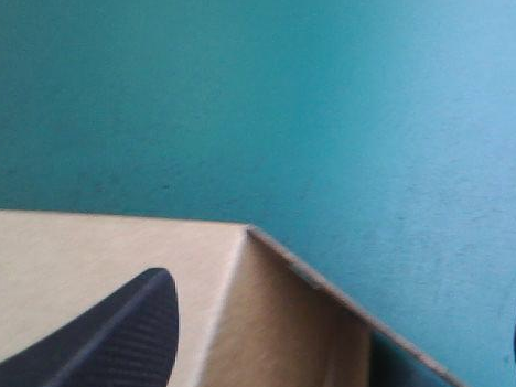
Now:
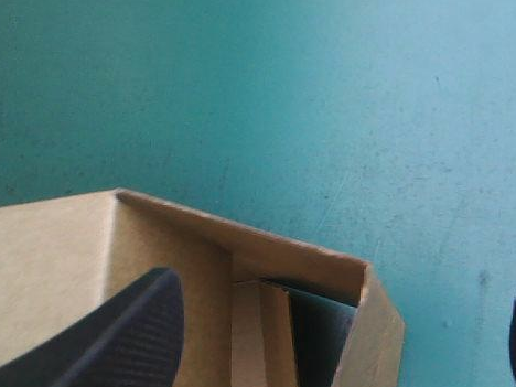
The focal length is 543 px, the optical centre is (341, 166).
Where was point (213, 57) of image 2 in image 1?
[308, 77]
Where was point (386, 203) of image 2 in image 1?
[460, 230]
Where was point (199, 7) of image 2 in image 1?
[301, 31]
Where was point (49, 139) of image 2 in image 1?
[153, 137]
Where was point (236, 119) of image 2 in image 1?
[323, 136]
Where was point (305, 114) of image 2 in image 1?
[390, 137]
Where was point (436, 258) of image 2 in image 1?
[505, 290]
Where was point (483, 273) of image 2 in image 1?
out of view
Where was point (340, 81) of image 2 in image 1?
[426, 109]
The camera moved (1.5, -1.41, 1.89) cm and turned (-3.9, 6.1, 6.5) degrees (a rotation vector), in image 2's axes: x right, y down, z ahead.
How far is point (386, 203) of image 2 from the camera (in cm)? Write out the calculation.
Same point in image 1: (460, 230)
Lens distortion: small
Without the rotation = (460, 230) rotated by (3.9, -6.1, -6.5) degrees = (404, 182)
Parallax in y = 182 − 203 = -21 px
Pixels from centre = 182 − 166 = 16 px
Depth = (focal length × move down − pixels from centre × move ahead) / parallax = (543 × (-1.41) − 16 × 1.89) / (-21) = (-765.63 − 30.24) / (-21) = -795.87 / (-21) = 37.9 cm
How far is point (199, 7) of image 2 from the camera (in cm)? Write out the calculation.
Same point in image 1: (301, 31)
Lens distortion: small
Without the rotation = (301, 31) rotated by (3.9, -6.1, -6.5) degrees = (223, -2)
Parallax in x = 223 − 199 = 24 px
Pixels from centre = 223 − 341 = -118 px
Depth = (focal length × move right − pixels from centre × move ahead) / parallax = (543 × 1.5 − (-118) × 1.89) / 24 = (814.5 − (-223.02)) / 24 = 1037.52 / 24 = 43.2 cm
